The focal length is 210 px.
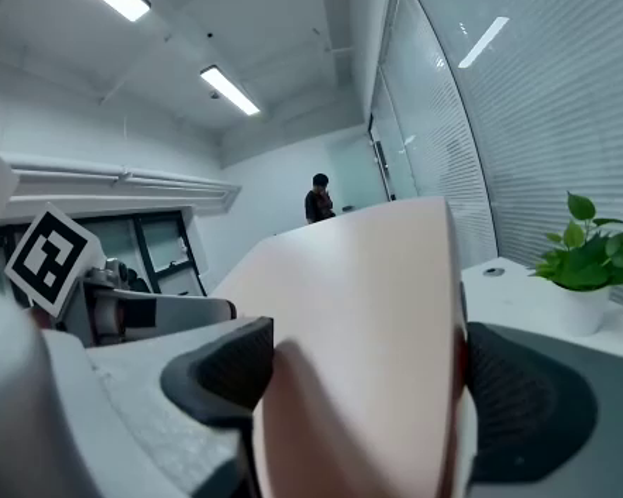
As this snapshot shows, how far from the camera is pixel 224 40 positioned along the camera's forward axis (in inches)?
77.09

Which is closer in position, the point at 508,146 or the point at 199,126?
the point at 508,146

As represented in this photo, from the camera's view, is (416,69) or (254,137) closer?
(416,69)

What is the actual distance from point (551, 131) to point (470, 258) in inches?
36.50

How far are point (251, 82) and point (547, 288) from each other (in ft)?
13.851

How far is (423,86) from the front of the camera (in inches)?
36.93

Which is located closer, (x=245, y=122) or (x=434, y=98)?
(x=434, y=98)

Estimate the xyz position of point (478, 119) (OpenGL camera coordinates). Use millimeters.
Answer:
(654, 521, -582)

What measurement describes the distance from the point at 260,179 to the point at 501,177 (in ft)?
13.990

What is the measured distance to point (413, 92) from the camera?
110.6 centimetres

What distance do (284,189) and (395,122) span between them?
279.6 cm

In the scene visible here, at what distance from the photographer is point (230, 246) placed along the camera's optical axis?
4.525 m

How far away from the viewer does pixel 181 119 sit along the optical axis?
10.865 ft

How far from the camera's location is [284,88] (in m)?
3.363

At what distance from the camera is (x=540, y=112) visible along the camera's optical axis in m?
0.292

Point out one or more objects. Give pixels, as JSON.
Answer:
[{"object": "sheet", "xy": [367, 339]}]

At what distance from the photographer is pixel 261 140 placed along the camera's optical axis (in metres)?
4.141

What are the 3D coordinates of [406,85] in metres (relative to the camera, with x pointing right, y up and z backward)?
(0.644, 1.203, -1.172)
